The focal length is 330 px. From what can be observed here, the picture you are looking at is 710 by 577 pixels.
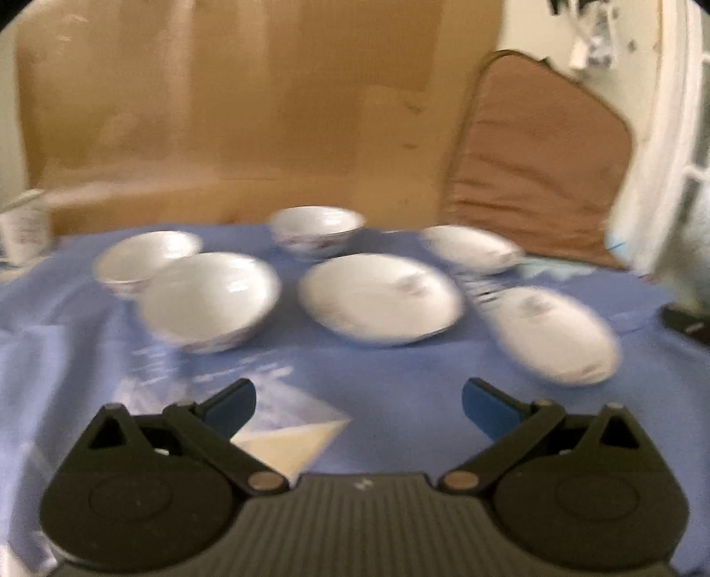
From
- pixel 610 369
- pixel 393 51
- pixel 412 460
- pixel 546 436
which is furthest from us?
pixel 393 51

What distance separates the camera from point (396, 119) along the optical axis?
388mm

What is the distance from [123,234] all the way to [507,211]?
0.534 m

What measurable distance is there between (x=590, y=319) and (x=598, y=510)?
0.832 feet

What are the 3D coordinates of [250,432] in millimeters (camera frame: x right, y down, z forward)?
(-60, 68, 159)

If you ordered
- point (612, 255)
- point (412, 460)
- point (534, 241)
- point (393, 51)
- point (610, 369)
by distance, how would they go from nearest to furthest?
point (412, 460), point (610, 369), point (393, 51), point (534, 241), point (612, 255)

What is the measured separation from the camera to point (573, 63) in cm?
32.3

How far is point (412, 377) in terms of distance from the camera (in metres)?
0.205

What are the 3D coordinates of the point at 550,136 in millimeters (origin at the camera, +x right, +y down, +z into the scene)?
(280, -254, 393)

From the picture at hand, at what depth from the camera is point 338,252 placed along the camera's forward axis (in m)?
0.316

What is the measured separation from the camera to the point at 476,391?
123 millimetres

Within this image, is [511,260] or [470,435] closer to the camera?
[470,435]

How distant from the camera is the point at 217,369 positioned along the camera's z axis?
19.1 centimetres

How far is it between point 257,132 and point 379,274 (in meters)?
0.262

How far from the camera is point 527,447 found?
6.8 centimetres

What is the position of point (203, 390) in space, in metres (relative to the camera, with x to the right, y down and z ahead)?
(-0.096, 0.051, 0.178)

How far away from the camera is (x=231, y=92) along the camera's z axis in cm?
33.2

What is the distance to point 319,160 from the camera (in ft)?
1.336

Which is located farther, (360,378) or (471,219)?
(471,219)

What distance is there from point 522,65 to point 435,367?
431 millimetres

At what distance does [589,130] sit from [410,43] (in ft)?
1.036

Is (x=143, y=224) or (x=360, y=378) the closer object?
(x=360, y=378)

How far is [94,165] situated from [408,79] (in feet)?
1.527
